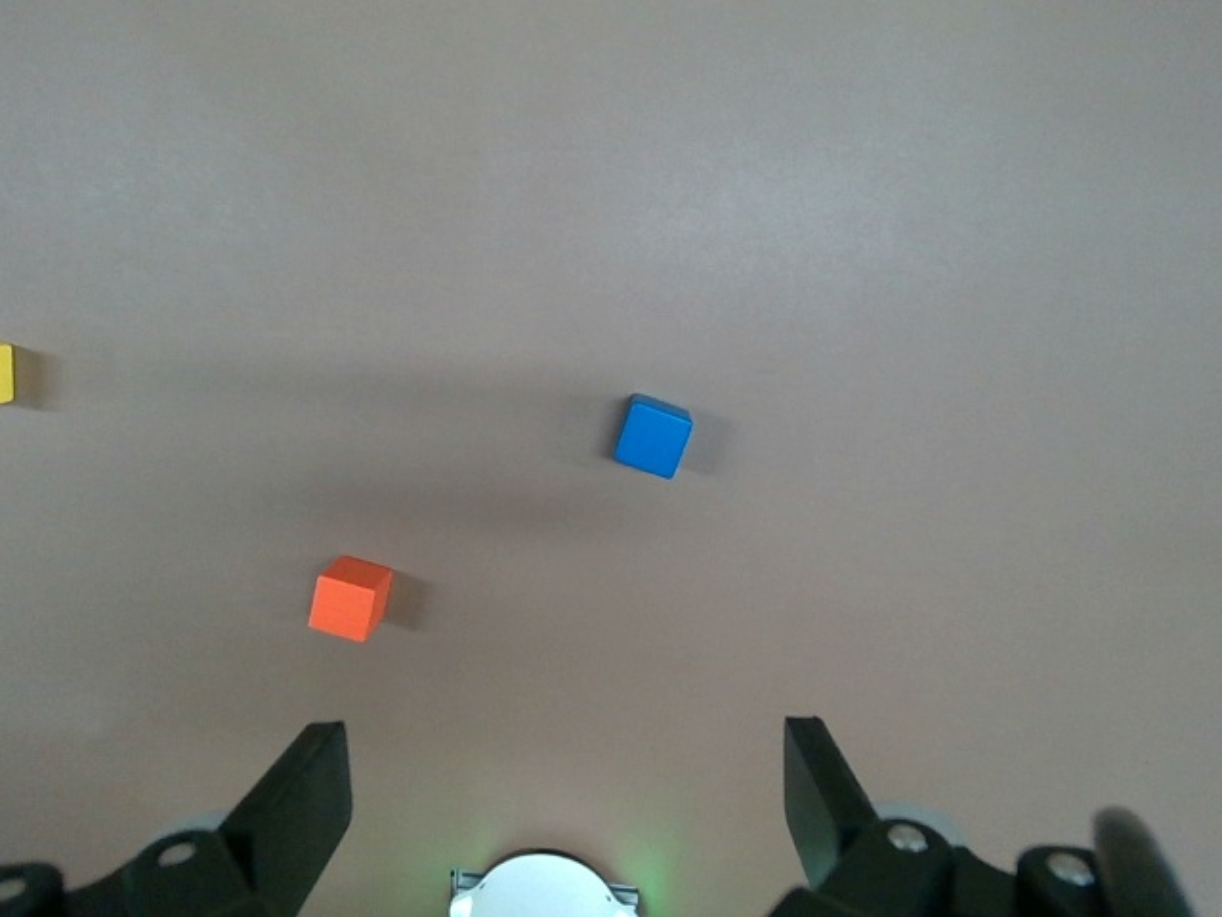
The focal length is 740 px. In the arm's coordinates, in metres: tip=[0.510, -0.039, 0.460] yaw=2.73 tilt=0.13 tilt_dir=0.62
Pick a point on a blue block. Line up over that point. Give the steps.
Blue block: pixel (655, 434)
Spot straight below the gripper: (631, 417)
Gap right in the picture ≈ 0.019 m
Gap up in the picture ≈ -0.013 m
Picture right, in the arm's axes = (cos(yaw), sin(yaw)) = (cos(2.73), sin(2.73)) = (-0.916, 0.400)
Picture up, in the arm's axes = (-sin(yaw), cos(yaw)) = (-0.400, -0.916)
Move = gap right * picture right + gap up * picture up = 0.019 * (-0.916, 0.400) + (-0.013) * (-0.400, -0.916) = (-0.012, 0.020) m
Goal = tip + move = (0.510, -0.039) + (-0.012, 0.020) = (0.498, -0.019) m
Length of the move = sqrt((-0.012)^2 + 0.020^2) = 0.023 m
Lined up before moving (within 0.02 m)? 0.023 >= 0.02, so no
